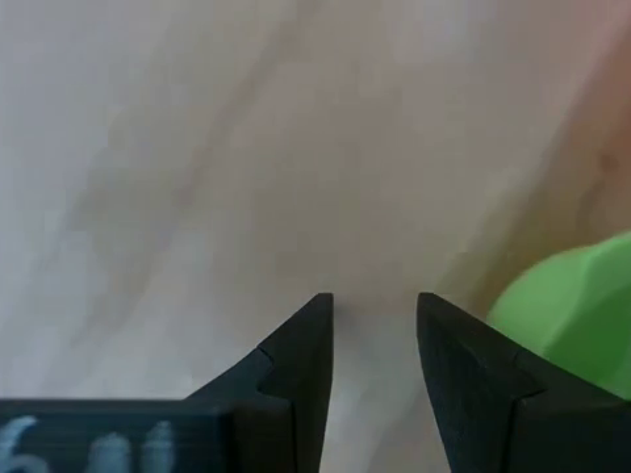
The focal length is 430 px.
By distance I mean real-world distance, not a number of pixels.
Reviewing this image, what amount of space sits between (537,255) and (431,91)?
5.2 centimetres

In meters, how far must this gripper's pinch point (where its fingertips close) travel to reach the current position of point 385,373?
0.020

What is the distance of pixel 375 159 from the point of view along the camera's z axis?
105mm

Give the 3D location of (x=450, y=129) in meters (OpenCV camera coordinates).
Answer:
(0.033, -0.027, 0.104)

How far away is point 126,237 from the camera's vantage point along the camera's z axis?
0.107 meters

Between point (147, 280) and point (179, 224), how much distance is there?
17mm

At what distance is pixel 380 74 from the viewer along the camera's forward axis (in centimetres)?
10.1

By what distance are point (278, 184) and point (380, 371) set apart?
2.27 inches

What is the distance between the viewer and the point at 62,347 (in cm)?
11.2

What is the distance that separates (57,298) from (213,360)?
0.136 feet

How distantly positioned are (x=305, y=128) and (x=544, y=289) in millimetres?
66

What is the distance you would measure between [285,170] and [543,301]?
66 mm

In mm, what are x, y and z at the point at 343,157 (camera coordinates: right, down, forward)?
(7, -19, 105)

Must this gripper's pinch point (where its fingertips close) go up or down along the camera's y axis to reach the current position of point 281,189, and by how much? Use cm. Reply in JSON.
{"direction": "up", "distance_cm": 3.1}

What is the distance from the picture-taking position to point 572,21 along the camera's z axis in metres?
0.100

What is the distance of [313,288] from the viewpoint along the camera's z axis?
111 millimetres

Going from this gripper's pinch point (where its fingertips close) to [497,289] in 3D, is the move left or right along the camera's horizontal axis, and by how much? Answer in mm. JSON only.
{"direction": "right", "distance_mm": 32}

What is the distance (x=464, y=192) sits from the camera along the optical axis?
107 millimetres

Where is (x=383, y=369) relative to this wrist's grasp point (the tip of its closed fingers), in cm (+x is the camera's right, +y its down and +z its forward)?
(0.2, 1.7, 0.7)

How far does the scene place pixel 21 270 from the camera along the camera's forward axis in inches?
4.24

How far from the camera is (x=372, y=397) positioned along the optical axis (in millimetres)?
117

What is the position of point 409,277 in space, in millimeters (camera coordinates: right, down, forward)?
(25, 11, 111)
